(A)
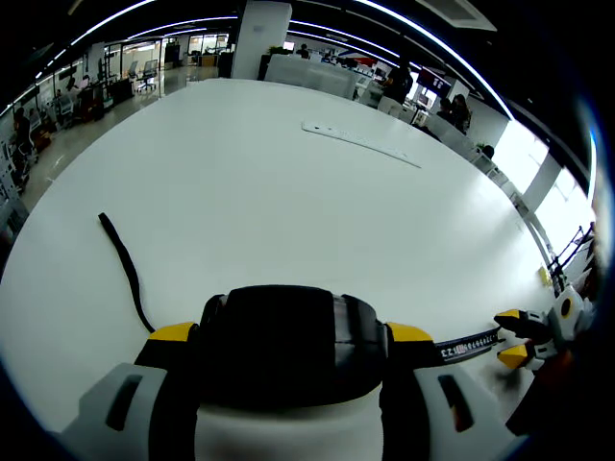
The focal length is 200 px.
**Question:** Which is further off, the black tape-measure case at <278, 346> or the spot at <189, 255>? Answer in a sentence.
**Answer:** Between the black tape-measure case at <278, 346> and the spot at <189, 255>, the object deeper in the scene is the spot at <189, 255>.

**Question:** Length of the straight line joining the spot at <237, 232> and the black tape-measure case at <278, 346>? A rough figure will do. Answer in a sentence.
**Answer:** Measured in 3D, the distance from the spot at <237, 232> to the black tape-measure case at <278, 346> is 130 mm.

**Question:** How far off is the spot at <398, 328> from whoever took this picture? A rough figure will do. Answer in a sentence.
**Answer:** The range from the camera to the spot at <398, 328> is 88 mm.

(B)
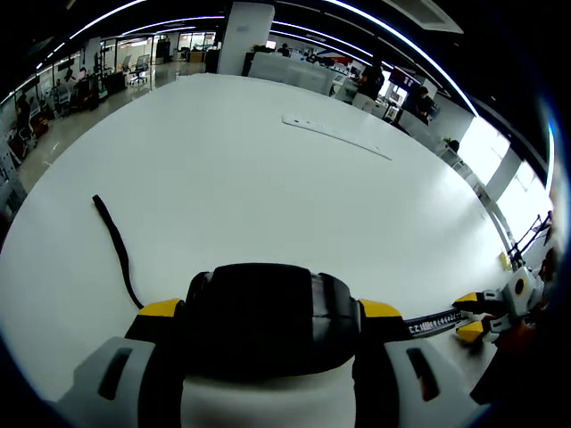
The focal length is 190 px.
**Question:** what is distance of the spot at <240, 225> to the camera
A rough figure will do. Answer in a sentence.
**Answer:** The spot at <240, 225> appears at a camera distance of 171 mm.

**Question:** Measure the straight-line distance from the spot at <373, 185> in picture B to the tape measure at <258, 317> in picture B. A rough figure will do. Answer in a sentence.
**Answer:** Taking depth into account, the spot at <373, 185> in picture B and the tape measure at <258, 317> in picture B are 298 mm apart.

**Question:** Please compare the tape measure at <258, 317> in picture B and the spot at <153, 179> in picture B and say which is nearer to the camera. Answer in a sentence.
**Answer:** Of the tape measure at <258, 317> in picture B and the spot at <153, 179> in picture B, nearest the camera position is the tape measure at <258, 317> in picture B.

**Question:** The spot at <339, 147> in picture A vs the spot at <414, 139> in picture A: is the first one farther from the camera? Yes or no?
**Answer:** No

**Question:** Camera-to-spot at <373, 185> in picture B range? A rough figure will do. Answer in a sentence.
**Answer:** The depth of the spot at <373, 185> in picture B is 286 mm.

